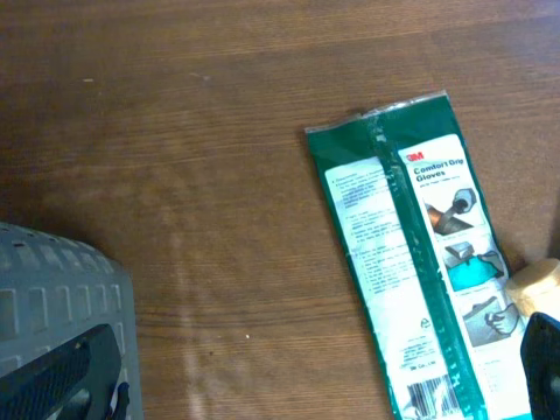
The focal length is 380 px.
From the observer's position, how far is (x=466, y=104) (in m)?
0.35

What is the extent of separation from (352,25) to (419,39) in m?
0.07

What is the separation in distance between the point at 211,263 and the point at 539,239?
11.89 inches

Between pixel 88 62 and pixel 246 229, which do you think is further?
pixel 88 62

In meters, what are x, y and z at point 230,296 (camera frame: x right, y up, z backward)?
(-0.045, -0.081, -0.358)

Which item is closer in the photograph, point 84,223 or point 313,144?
point 313,144

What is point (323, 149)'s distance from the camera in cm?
35.5

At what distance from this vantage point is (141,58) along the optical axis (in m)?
0.41

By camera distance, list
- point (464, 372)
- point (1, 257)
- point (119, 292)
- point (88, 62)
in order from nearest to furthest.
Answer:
point (1, 257) → point (464, 372) → point (119, 292) → point (88, 62)

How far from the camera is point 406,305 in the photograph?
1.047 ft

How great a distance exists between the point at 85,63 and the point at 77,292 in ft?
0.88

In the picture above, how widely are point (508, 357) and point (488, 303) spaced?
47mm

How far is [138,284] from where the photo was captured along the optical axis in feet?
1.23

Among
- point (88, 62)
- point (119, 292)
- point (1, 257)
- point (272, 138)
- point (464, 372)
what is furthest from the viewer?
point (88, 62)

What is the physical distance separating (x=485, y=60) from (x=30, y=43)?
1.570 feet

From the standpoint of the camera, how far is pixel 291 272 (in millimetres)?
352

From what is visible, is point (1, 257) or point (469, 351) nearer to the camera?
point (1, 257)

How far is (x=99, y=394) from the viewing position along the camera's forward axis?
0.09 m

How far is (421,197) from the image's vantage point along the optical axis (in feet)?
1.08

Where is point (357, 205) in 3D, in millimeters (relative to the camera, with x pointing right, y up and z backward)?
(70, 4, -338)

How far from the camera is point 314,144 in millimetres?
359

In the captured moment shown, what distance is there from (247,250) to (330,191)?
3.75 inches

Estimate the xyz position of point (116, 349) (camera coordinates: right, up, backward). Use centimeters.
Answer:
(-4.0, -3.4, -9.5)
